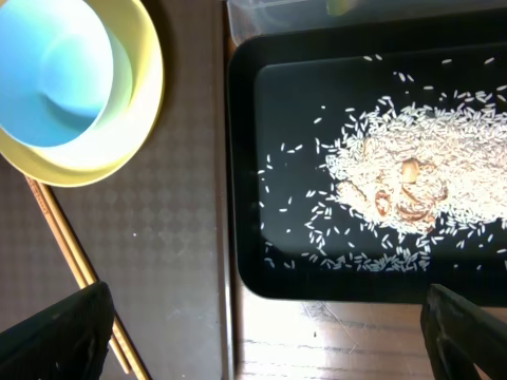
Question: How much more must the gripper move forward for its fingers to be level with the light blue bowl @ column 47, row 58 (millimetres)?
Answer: 254 millimetres.

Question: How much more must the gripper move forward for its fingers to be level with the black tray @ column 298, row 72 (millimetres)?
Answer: 211 millimetres.

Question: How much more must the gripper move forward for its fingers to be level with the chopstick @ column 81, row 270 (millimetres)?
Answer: 188 millimetres.

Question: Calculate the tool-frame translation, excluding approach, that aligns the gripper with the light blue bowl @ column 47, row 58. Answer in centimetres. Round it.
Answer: Left 20 centimetres, up 5 centimetres.

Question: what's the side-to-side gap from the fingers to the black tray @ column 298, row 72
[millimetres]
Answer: Right 26 millimetres.

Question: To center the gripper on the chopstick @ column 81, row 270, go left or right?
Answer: Left.

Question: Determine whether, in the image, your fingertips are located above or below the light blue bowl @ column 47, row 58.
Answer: Below.

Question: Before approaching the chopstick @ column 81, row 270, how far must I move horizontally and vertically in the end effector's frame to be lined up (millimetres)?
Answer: Left 173 millimetres, down 134 millimetres.

